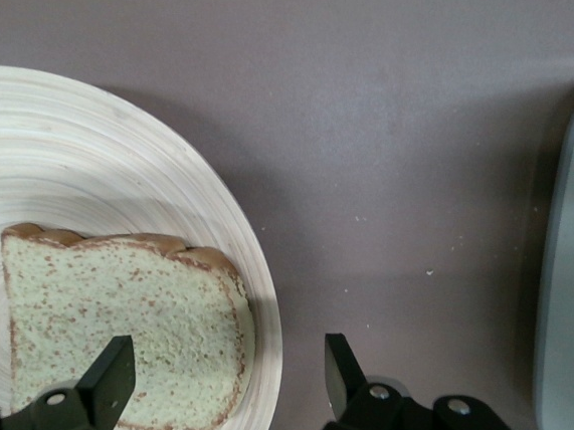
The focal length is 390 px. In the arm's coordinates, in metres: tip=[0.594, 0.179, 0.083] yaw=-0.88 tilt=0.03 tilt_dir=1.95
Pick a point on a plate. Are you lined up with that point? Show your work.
Plate: at (82, 164)
Spot straight below the gripper: (234, 316)
Error right in the image ≈ -0.086 m
Error up in the image ≈ 0.078 m
Image right, in the arm's axes = (cos(yaw), sin(yaw)) = (cos(-0.88), sin(-0.88)) = (0.637, -0.771)
Image up, in the arm's axes = (-sin(yaw), cos(yaw)) = (0.771, 0.637)
Move = error right × image right + error up × image up = -0.086 × (0.637, -0.771) + 0.078 × (0.771, 0.637) = (0.005, 0.116) m
Target = tip + move = (0.594, 0.179) + (0.005, 0.116) = (0.599, 0.295) m
Distance to move = √(0.005² + 0.116²) = 0.116 m
Lined up (within 0.02 m)? 0.116 ≥ 0.02, so no
